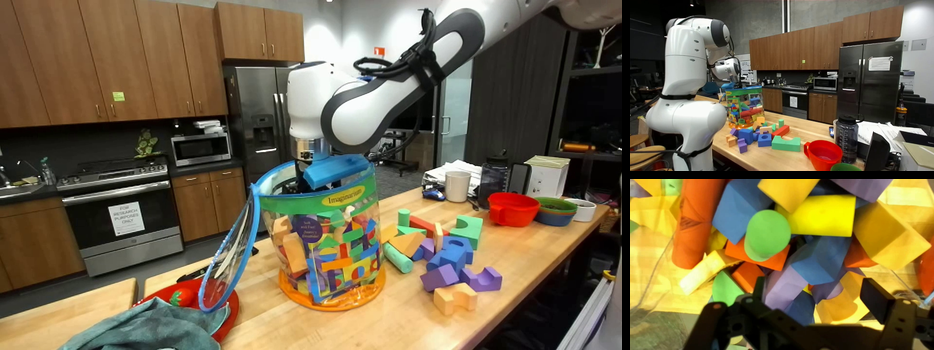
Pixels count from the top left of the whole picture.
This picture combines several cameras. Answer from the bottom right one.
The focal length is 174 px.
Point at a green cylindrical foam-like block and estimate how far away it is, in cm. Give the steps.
Location: (767, 235)
Endpoints: (753, 215), (776, 254)
Size in pixels = sqrt((776 - 753)^2 + (254 - 215)^2) = 45 px
True size: about 3.7 cm
Depth = focal length * true size / size in pixels = 174 * 3.7 / 45 = 14.3 cm
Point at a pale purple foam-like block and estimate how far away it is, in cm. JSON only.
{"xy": [784, 285], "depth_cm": 23.2}
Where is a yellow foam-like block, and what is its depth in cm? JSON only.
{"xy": [824, 215], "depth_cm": 15.8}
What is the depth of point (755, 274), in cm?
25.7
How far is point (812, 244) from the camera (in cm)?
20.0
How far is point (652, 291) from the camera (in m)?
0.434
